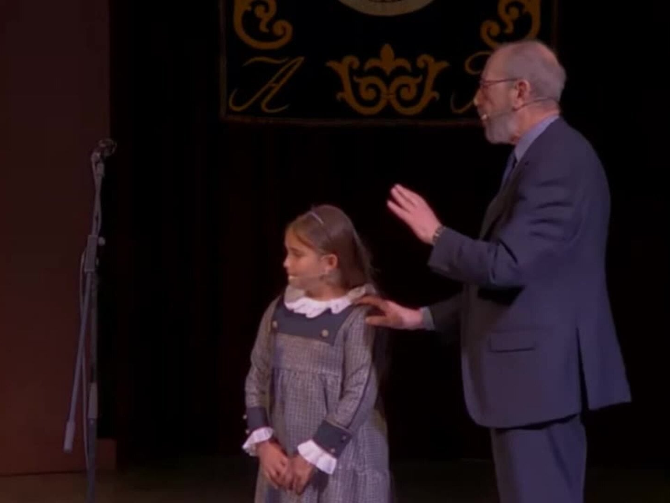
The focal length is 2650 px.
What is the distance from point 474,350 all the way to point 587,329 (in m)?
0.25

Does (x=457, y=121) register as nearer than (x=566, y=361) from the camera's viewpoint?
No

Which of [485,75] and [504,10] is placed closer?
[485,75]

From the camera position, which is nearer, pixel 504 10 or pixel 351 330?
pixel 351 330

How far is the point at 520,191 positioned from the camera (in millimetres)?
5109

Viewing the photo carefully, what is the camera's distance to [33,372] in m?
10.1

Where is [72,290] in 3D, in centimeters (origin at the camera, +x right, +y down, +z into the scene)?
(-100, 15, 1011)

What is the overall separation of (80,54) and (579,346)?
5167mm

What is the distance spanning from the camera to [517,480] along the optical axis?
5140 millimetres

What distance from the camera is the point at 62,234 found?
10.1 meters

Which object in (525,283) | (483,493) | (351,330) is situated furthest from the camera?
(483,493)

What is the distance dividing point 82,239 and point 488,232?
4.95m

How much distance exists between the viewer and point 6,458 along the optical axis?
10112 millimetres

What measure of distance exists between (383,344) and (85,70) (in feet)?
13.6

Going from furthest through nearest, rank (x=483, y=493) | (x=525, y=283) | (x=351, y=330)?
1. (x=483, y=493)
2. (x=351, y=330)
3. (x=525, y=283)

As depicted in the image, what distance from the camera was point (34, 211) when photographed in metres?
10.0

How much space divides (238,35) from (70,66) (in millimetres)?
707

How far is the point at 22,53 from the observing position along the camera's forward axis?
9979 mm

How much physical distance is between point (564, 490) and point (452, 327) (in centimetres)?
78

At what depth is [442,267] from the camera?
5.11 meters

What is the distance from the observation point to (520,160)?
5.26m

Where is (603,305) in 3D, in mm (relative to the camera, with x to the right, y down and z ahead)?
(534, 108, 5272)

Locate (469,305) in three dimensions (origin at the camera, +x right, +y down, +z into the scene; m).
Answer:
(0.27, 0.11, 5.37)
